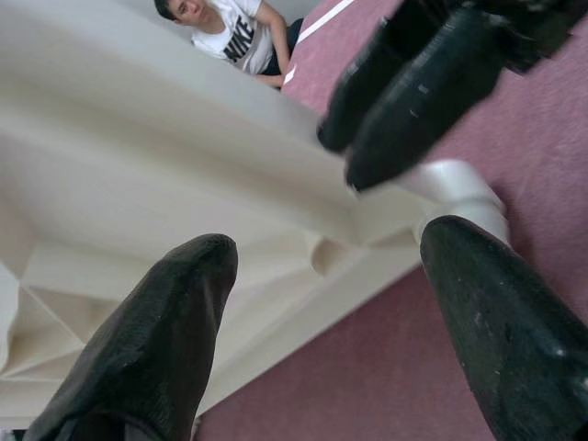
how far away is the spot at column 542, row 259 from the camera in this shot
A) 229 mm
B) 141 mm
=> A)
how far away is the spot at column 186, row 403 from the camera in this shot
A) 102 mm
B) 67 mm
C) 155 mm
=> B)
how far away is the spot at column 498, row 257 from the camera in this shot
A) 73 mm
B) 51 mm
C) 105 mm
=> A)
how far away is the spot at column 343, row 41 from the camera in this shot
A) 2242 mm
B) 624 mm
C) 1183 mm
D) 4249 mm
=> B)
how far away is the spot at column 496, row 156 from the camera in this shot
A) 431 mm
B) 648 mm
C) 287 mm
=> C)
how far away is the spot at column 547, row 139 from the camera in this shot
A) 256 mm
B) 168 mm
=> A)
